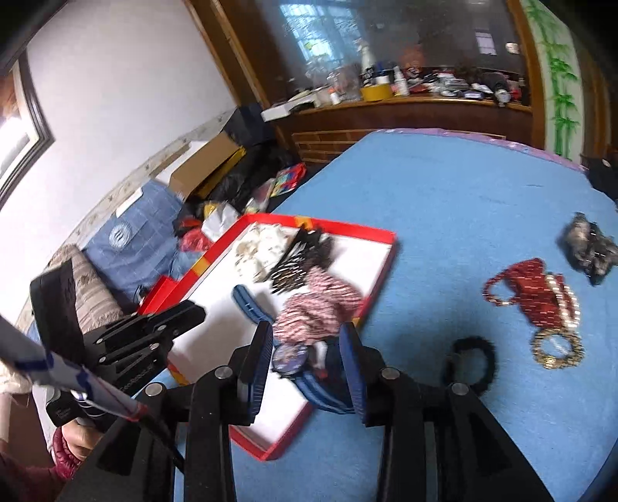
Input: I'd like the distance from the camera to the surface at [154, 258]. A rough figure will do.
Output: 1.04 metres
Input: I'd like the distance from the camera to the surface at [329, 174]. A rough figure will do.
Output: 0.49 metres
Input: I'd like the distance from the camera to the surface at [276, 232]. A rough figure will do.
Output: 0.32 metres
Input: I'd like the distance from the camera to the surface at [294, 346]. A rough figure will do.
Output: 0.20 metres
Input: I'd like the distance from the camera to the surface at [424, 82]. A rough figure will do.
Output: 0.57 metres
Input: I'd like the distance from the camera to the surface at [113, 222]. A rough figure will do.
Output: 0.95 metres
